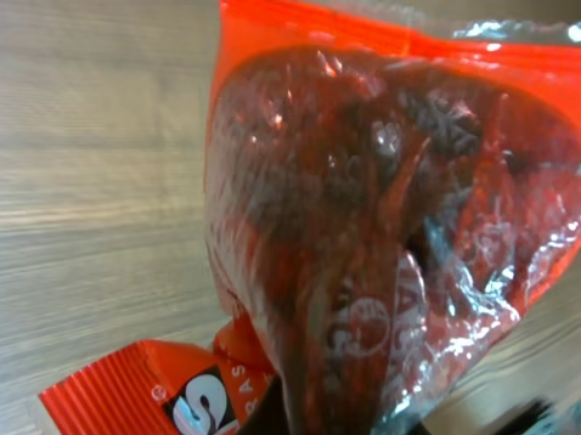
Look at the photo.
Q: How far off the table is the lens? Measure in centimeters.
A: 29.0
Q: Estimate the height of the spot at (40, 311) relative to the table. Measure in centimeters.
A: 0.0
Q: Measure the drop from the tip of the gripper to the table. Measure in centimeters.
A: 21.6
